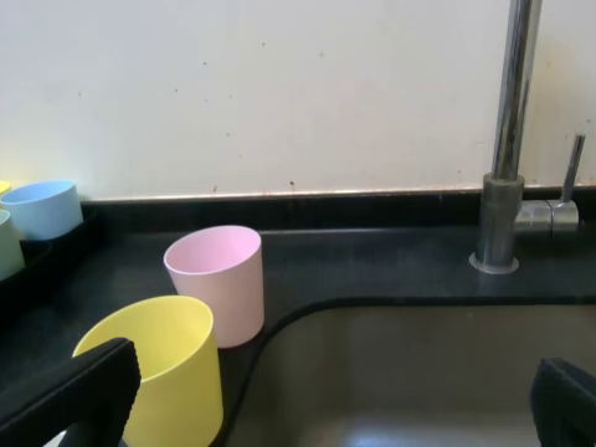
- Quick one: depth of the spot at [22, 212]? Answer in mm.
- Approximately 473 mm.
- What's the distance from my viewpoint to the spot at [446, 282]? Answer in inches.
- Approximately 15.2 in.
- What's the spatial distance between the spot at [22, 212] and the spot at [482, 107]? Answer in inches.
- Approximately 20.5 in.
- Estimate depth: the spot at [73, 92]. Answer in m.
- Approximately 0.498 m.
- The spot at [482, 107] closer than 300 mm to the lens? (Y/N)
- N.
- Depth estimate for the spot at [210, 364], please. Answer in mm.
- Approximately 241 mm.
